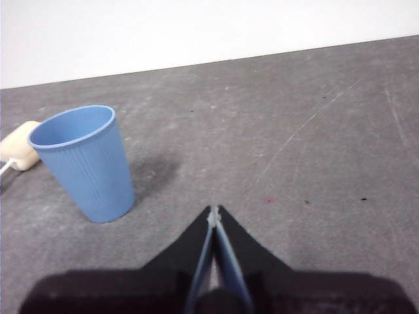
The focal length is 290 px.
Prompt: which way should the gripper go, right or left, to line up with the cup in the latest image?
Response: Left.

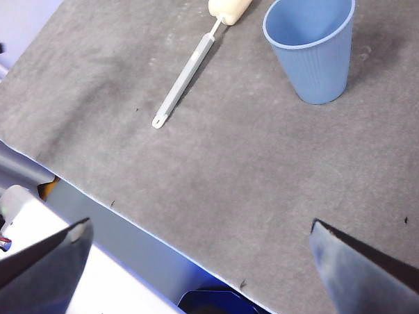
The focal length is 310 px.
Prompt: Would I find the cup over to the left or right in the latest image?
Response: Right.

